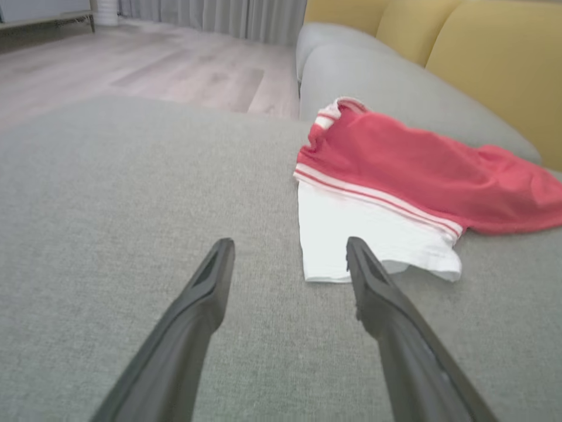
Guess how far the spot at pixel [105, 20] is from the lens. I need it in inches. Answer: 103.1 inches
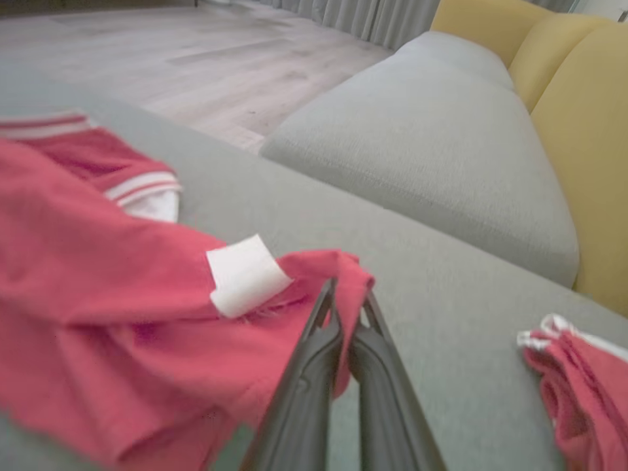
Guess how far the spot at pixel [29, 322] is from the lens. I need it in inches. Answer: 6.2 inches
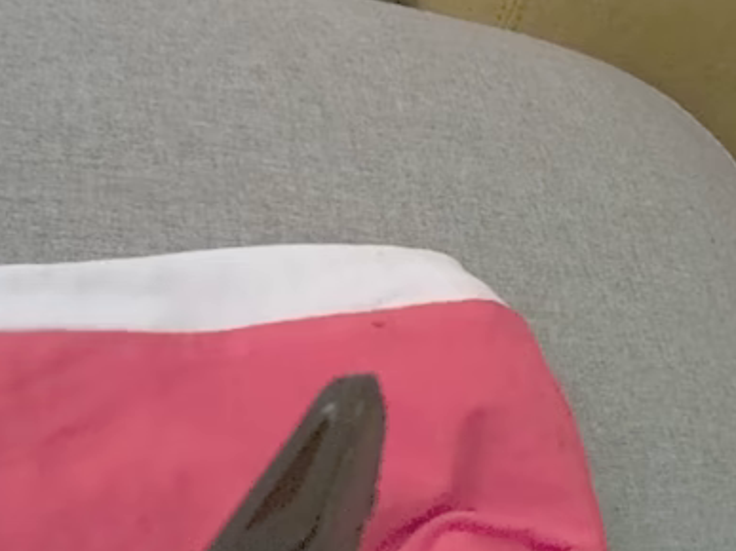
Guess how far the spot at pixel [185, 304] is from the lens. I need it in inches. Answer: 7.4 inches
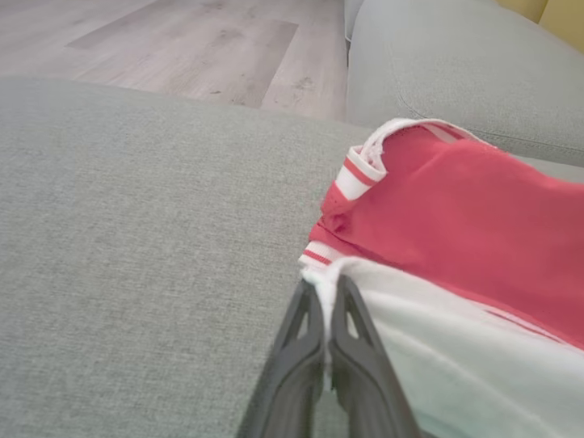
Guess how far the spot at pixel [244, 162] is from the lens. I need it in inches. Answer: 10.8 inches
